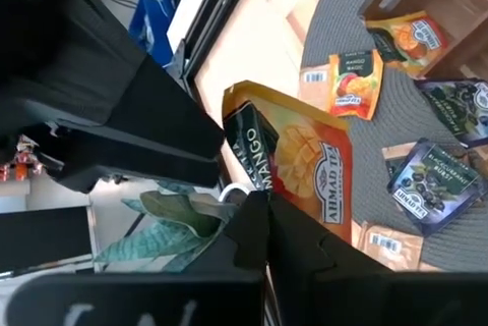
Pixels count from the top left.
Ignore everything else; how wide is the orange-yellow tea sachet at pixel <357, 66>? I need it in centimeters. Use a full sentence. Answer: To fit around the orange-yellow tea sachet at pixel <357, 66>, the fingers should spread 5.7 centimeters.
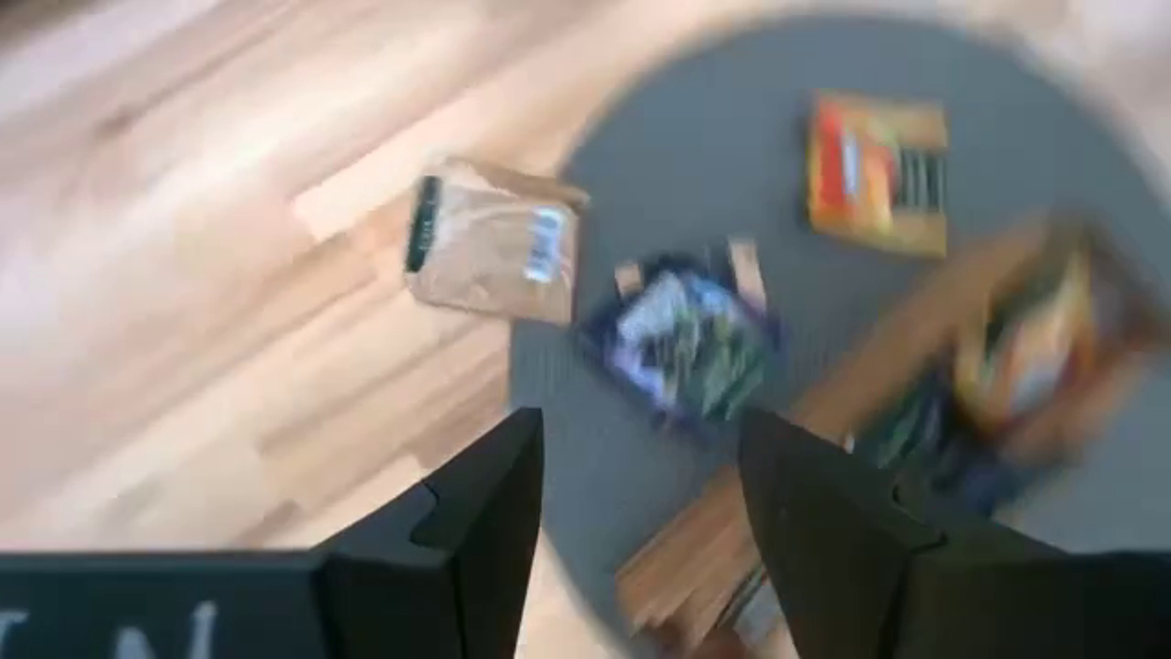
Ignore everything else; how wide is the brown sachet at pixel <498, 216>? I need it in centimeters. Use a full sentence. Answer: To fit around the brown sachet at pixel <498, 216>, the fingers should spread 7.2 centimeters.
